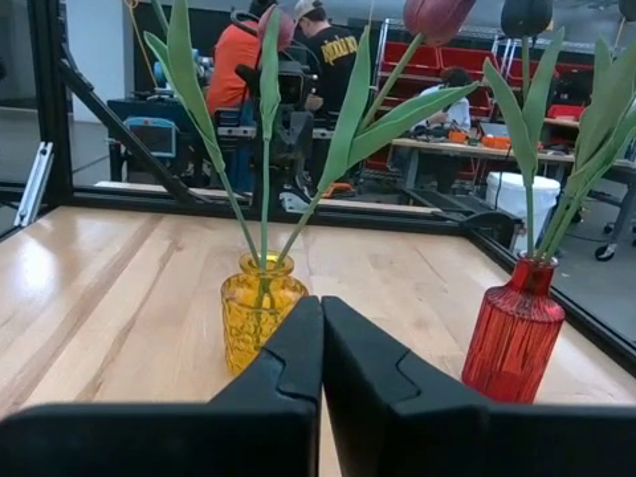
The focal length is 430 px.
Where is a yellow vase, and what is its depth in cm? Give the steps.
Location: (261, 293)
Edges: (224, 335), (289, 257)
Span in the image = sqrt((289 - 224)**2 + (335 - 257)**2) = 102 px
True span ~ 8.3 cm
Distance = focal length * true span / span in the image = 430 * 8.3 / 102 = 35.0 cm
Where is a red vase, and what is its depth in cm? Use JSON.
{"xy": [521, 317], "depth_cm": 32.8}
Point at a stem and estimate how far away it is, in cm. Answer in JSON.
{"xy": [312, 204], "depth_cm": 31.5}
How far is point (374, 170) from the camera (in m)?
3.79
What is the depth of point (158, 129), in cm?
260.6
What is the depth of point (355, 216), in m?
0.78
